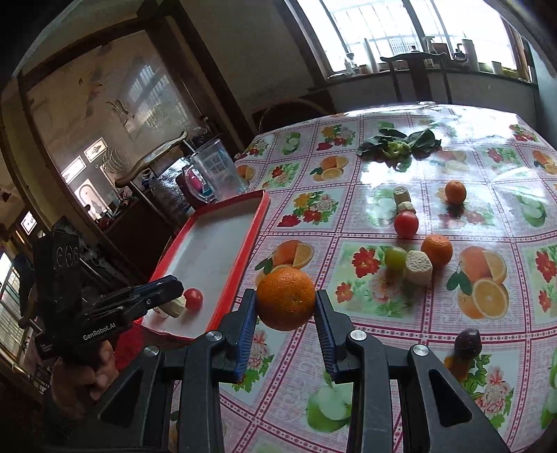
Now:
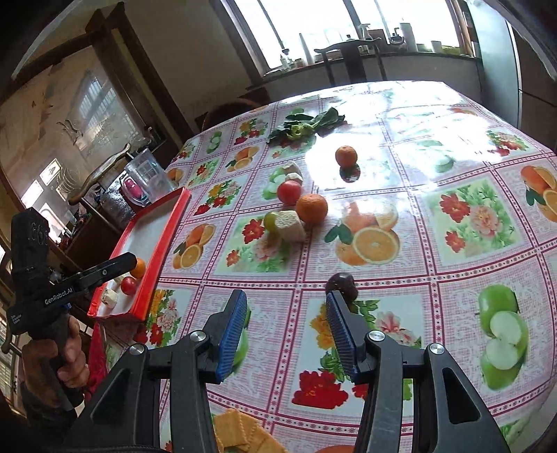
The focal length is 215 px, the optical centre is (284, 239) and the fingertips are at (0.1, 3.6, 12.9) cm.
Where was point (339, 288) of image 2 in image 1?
[472, 346]
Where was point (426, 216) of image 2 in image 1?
[527, 273]
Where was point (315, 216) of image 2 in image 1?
[442, 260]
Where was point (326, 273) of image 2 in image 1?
[450, 324]
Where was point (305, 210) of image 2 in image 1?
[435, 254]
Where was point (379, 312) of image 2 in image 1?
[490, 366]
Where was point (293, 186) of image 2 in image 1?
[413, 219]
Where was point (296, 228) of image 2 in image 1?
[427, 273]
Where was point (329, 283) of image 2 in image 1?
[462, 339]
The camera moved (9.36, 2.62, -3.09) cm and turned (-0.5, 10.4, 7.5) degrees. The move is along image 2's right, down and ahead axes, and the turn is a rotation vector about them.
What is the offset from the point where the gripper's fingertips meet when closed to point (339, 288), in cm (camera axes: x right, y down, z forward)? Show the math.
Same point in image 1: (472, 346)
Lens distortion: too large to triangulate
Depth by eye ≈ 16.3 cm
Right of the camera ≈ 4.4 cm
Down from the camera ≈ 3.9 cm
Offset = (right, down, depth) − fingertips = (4.4, 3.9, 16.3) − (0.1, 3.6, 12.9) = (4.3, 0.3, 3.4) cm
Between the fingers? no
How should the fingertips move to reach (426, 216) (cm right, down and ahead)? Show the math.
Same point in image 1: (527, 273)
Lens distortion: too large to triangulate
Depth by eye ≈ 18.9 cm
Right of the camera ≈ 15.0 cm
Down from the camera ≈ -2.4 cm
Offset = (right, down, depth) − fingertips = (15.0, -2.4, 18.9) − (0.1, 3.6, 12.9) = (14.9, -6.0, 6.0) cm
Between the fingers? no
